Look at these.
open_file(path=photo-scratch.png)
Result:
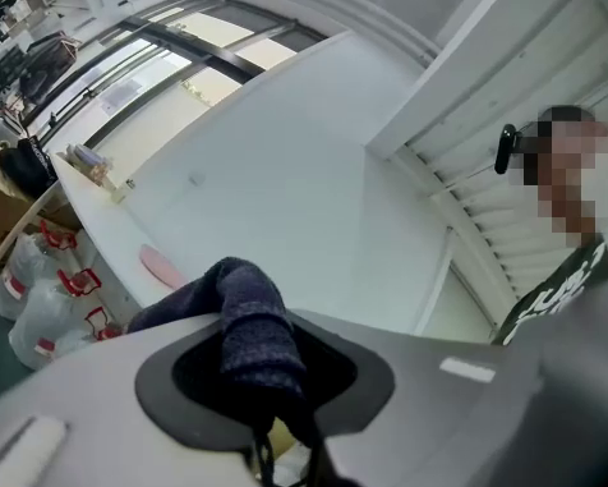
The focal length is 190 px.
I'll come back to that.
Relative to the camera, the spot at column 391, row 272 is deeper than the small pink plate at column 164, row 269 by 2.6 feet.
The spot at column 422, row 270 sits 5.1 feet from the camera.
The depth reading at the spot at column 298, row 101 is 4.7 feet.
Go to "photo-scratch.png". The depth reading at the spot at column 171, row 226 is 3.4 feet.
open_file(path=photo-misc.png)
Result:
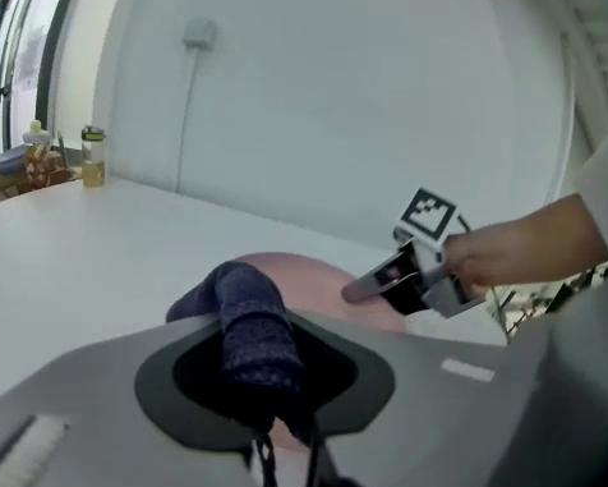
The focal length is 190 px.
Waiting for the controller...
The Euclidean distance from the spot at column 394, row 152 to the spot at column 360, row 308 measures 1.7 feet.
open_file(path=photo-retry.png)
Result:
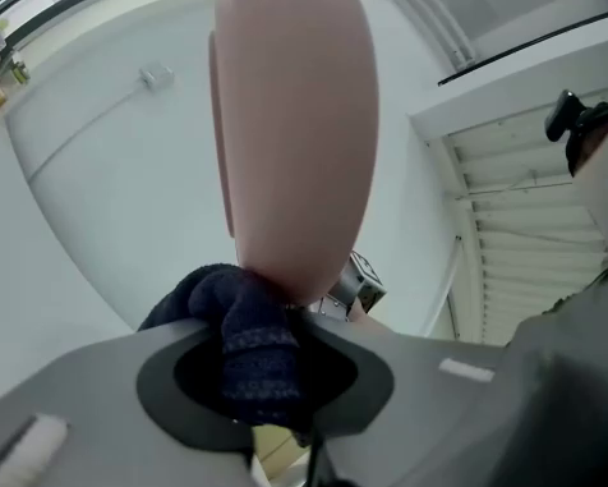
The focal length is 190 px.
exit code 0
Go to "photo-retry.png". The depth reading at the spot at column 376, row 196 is 2.9 feet.
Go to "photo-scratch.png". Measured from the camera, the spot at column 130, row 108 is 3.9 feet away.
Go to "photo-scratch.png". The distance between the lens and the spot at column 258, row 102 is 4.3 feet.
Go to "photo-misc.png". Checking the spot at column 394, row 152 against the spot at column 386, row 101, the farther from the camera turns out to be the spot at column 394, row 152.
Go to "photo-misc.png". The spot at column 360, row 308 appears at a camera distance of 0.9 feet.
